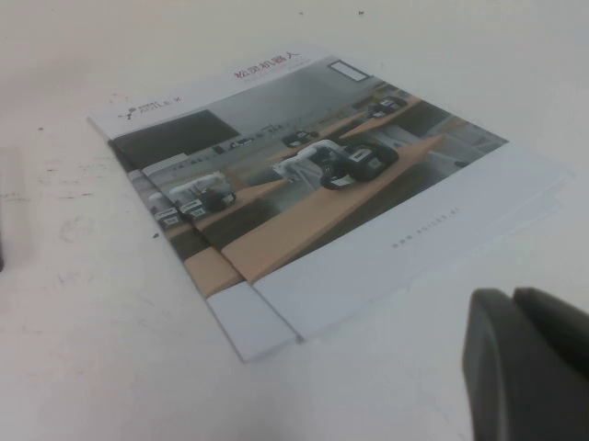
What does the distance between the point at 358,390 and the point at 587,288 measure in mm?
133

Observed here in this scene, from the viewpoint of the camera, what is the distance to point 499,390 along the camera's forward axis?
0.069 metres

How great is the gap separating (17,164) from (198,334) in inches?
8.78

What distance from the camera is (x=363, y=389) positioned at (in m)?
0.251

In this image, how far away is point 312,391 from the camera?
25.2cm

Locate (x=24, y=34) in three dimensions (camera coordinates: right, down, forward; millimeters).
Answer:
(-280, -206, 597)

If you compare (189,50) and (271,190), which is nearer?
(271,190)

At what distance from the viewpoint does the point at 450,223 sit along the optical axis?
32.9 centimetres

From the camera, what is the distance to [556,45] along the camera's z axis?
0.499m

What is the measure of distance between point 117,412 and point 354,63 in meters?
0.359

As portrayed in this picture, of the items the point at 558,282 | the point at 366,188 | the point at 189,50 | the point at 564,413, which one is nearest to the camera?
the point at 564,413

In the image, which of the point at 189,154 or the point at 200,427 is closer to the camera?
the point at 200,427

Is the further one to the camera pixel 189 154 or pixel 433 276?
pixel 189 154

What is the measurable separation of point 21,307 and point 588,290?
0.979 feet

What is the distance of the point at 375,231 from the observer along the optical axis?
32.8 cm

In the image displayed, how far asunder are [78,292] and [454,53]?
1.230ft

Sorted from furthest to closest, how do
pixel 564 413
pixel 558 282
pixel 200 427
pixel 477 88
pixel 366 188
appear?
pixel 477 88 > pixel 366 188 > pixel 558 282 > pixel 200 427 > pixel 564 413

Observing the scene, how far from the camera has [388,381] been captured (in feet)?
0.832

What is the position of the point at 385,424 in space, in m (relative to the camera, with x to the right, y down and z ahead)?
(0.042, 0.085, 0.238)

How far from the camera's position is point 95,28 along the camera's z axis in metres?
0.596

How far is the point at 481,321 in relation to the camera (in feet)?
0.333

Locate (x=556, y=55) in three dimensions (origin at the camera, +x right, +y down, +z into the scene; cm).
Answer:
(23.2, -14.8, 48.4)

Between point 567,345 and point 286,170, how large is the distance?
300mm
